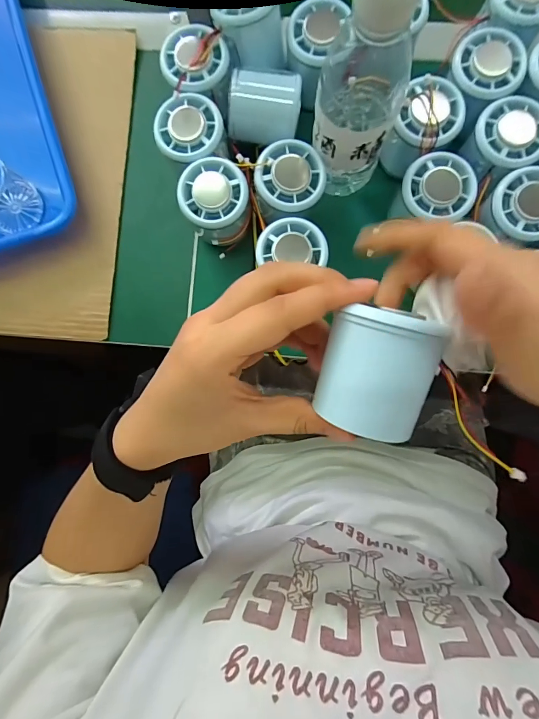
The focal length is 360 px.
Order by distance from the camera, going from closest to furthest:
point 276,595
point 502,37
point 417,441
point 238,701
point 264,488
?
1. point 238,701
2. point 276,595
3. point 502,37
4. point 264,488
5. point 417,441

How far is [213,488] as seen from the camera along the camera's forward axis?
483 mm

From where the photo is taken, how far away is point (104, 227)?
0.353 meters

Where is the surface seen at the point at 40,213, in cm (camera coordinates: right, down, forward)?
(-22.8, -14.6, 35.8)

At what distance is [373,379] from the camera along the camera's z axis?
15.7 centimetres

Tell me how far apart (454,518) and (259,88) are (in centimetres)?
44.9

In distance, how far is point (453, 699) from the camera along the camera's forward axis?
0.187 meters

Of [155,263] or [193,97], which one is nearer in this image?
[193,97]

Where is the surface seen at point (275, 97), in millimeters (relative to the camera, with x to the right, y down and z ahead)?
(5, -216, 297)

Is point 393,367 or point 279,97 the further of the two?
point 279,97

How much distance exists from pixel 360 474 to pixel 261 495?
0.398 ft

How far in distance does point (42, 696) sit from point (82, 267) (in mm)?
316

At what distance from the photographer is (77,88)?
0.361m

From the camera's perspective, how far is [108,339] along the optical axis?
0.352 m

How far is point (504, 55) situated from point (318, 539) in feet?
1.410

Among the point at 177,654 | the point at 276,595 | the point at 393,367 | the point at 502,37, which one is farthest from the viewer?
the point at 502,37

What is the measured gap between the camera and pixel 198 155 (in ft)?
0.983

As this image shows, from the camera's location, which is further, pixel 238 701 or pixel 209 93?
pixel 209 93

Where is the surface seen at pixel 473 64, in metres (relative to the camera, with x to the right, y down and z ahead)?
(0.164, -0.237, 0.289)

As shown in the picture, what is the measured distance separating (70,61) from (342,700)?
0.566 metres

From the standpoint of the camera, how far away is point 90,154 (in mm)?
360

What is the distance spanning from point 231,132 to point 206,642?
0.389m

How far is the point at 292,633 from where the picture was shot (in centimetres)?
22.3
